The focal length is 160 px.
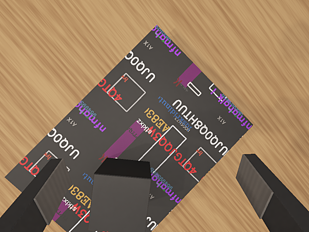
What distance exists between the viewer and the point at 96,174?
0.128 m

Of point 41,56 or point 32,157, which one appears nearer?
point 32,157

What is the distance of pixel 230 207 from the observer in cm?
21.3

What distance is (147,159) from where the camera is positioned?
0.580ft

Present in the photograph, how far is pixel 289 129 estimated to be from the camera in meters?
0.216

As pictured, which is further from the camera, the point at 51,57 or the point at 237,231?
the point at 237,231

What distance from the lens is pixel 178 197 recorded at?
18.0cm

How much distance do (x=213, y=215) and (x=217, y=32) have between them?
236 mm

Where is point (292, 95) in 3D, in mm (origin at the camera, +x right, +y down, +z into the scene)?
(182, -28, 215)

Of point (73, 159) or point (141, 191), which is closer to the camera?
point (141, 191)

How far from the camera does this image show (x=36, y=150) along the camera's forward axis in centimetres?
16.9

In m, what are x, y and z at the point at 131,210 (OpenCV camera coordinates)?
(-0.019, 0.076, 0.131)

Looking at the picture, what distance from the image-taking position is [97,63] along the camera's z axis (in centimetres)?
19.8

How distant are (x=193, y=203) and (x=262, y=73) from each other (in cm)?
19.2

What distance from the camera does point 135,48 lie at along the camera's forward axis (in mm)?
173

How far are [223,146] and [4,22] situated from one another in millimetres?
291

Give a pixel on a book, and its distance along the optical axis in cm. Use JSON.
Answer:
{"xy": [140, 126], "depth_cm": 17.6}

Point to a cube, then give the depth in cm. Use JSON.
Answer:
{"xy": [120, 196], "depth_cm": 13.0}

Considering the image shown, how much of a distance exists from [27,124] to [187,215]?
230 millimetres
